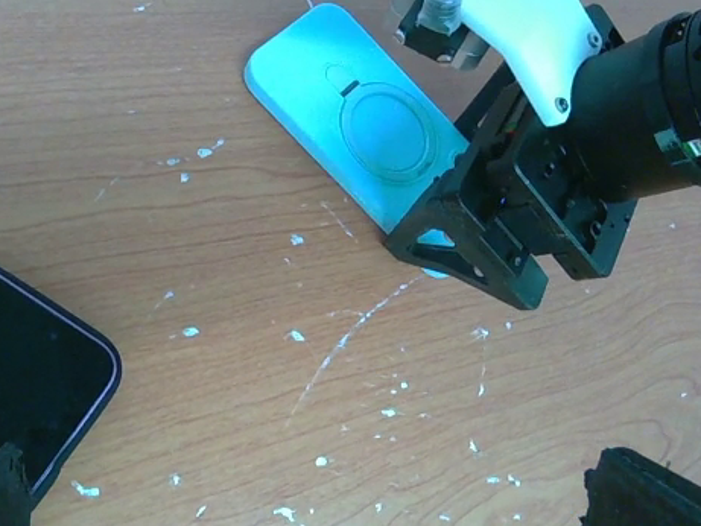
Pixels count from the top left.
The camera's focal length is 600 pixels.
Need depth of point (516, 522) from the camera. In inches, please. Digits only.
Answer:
11.5
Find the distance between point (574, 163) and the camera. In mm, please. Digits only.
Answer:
227
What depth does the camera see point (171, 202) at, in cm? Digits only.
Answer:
26.1
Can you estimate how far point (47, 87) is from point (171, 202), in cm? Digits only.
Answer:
7.4
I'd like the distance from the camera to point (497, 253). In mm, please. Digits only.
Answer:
233
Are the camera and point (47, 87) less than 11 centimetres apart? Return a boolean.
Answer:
False
